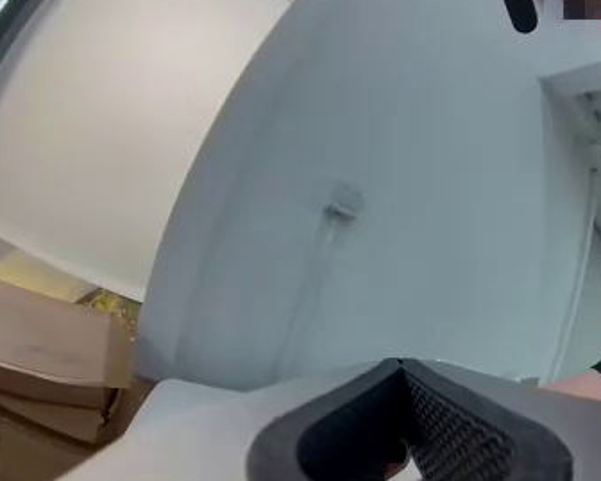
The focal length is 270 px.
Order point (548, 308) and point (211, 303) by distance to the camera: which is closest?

point (211, 303)

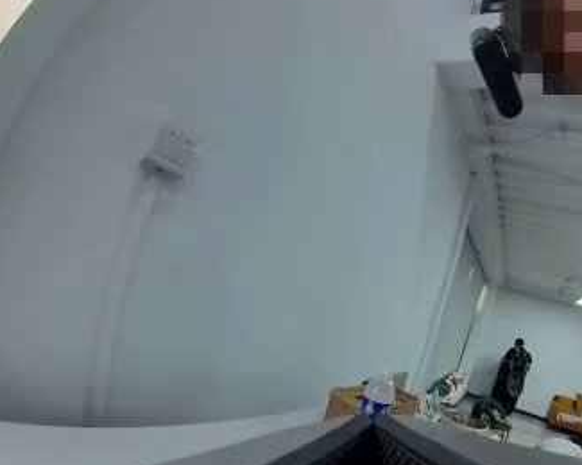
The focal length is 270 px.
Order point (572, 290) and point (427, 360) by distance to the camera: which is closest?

point (427, 360)

